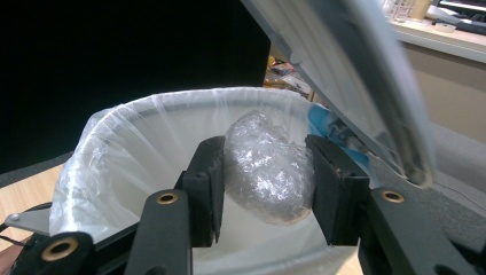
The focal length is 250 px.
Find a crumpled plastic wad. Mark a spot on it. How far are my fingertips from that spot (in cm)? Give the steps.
Where the fingertips would meet: at (262, 151), depth ≈ 11.2 cm
Crumpled plastic wad: at (267, 172), depth ≈ 9.4 cm
Ahead = object depth − fingertip depth = 9.4 − 11.2 = -1.8 cm
Right of the fingertips ≈ 0.1 cm
Down from the fingertips ≈ 0.7 cm
Straight-line distance = √(ahead² + right² + down²) = √((-1.8)² + 0.1² + 0.7²) = 1.9 cm
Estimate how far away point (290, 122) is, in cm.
26.2
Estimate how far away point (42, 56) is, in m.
0.94
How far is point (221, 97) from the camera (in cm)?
25.8
